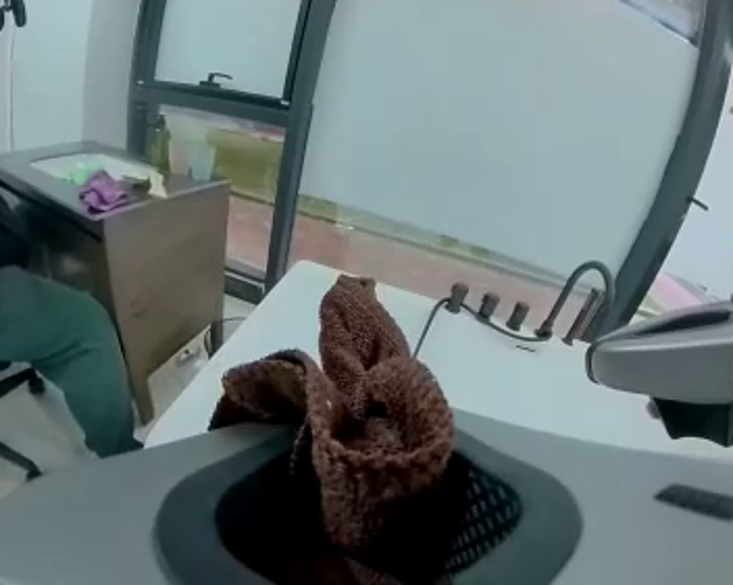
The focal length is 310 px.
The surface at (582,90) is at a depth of 91.1 cm.
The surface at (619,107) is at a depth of 90.3 cm.
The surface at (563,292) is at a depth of 84.2 cm.
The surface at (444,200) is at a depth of 122.4 cm.
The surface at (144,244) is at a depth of 64.8 cm.
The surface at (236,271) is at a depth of 150.5 cm.
